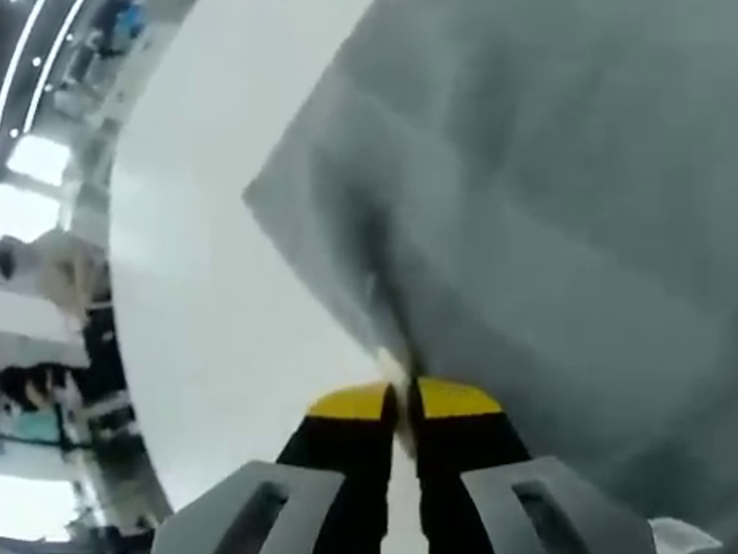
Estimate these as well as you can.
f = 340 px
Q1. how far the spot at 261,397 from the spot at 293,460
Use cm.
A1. 11.0 cm or so.

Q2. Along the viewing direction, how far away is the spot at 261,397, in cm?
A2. Looks like 17.0 cm.

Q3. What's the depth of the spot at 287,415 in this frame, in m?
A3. Maybe 0.156 m.

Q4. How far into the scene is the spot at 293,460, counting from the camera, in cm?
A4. Maybe 7.0 cm.

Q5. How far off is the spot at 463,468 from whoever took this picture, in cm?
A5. Roughly 6.7 cm.

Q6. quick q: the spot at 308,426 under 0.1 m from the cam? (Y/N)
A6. Y

